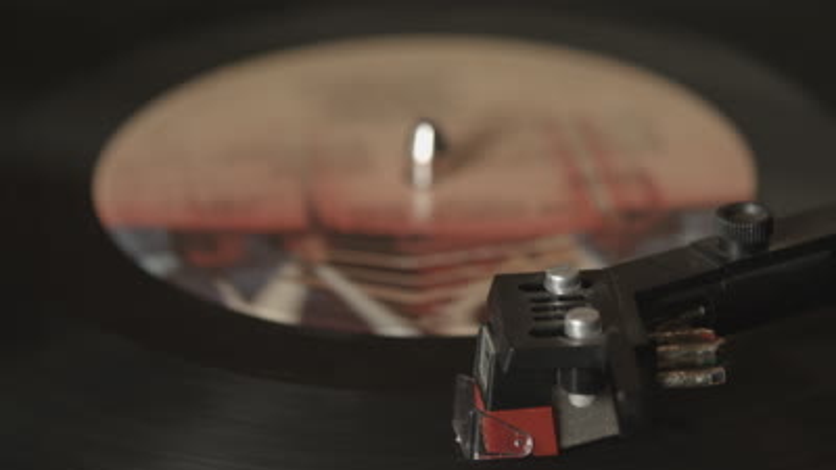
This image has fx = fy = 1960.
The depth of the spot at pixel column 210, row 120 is 30.8 cm.
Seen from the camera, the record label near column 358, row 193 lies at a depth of 29.0 cm.
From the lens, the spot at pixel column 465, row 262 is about 27.4 cm away.
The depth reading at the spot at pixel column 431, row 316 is 26.1 cm.
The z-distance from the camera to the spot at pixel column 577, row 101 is 31.6 cm.
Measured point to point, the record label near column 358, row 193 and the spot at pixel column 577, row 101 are 4.5 cm apart.
